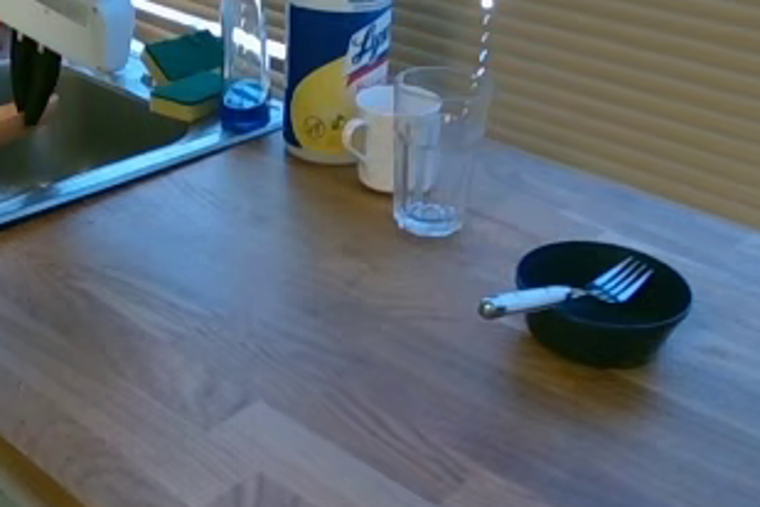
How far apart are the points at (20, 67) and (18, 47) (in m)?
0.019
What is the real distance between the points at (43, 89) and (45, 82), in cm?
0.9
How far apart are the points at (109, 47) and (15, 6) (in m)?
0.117
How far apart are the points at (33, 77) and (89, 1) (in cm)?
13.0
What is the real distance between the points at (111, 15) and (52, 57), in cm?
10.0
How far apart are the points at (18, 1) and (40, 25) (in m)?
0.033
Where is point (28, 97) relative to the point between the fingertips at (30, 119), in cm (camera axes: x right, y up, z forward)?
0.4, 1.7, -2.7
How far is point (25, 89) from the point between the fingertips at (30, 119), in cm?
3.8
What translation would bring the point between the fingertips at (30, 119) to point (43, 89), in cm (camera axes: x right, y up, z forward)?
2.0, 2.3, -3.3
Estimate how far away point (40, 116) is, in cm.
98.9
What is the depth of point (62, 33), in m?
0.898
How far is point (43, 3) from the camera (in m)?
0.899
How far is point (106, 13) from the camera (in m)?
0.857
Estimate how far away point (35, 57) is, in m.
0.940
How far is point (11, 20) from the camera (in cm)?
93.0
